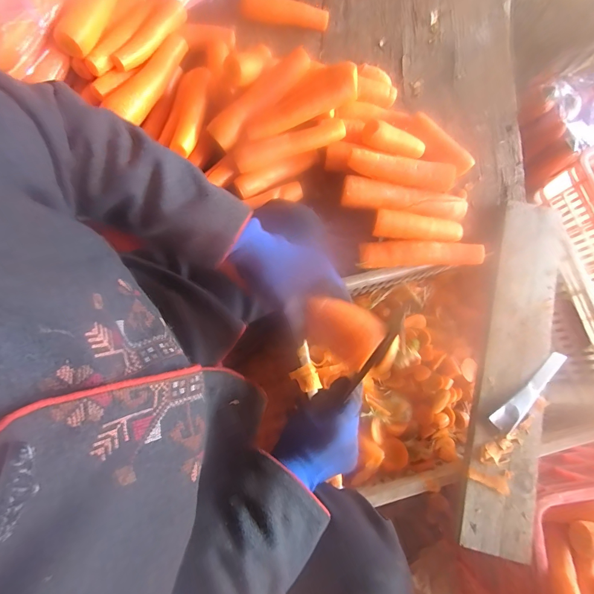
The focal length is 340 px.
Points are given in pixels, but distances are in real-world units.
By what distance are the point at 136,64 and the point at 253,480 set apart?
2.133 ft

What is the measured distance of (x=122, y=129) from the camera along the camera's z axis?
298 mm

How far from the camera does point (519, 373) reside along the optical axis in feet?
1.716

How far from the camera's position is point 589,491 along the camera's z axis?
0.505 meters

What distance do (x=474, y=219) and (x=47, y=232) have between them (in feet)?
2.072

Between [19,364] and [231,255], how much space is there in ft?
0.595

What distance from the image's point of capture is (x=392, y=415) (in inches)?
21.16

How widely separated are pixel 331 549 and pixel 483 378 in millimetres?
332

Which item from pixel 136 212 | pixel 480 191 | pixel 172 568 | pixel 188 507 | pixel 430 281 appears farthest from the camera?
pixel 430 281

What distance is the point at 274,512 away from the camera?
1.057 ft

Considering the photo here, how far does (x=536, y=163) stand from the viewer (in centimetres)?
76.6

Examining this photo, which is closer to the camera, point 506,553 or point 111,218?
point 111,218

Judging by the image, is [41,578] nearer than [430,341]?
Yes

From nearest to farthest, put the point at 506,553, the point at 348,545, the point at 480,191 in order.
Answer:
the point at 348,545 < the point at 506,553 < the point at 480,191

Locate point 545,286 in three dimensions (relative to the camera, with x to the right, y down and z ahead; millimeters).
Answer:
(410, -17, 558)

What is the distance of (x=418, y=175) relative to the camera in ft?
1.820

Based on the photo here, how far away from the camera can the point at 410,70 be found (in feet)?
2.195

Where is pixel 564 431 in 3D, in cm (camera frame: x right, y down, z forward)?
(43.6, 22.0, 55.1)

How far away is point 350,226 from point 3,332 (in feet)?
1.679

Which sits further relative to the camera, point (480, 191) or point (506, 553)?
point (480, 191)

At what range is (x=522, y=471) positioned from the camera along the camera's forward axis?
0.500 m

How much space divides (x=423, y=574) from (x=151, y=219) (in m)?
0.939

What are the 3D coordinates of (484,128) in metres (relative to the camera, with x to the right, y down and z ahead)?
(0.357, -0.320, 0.644)
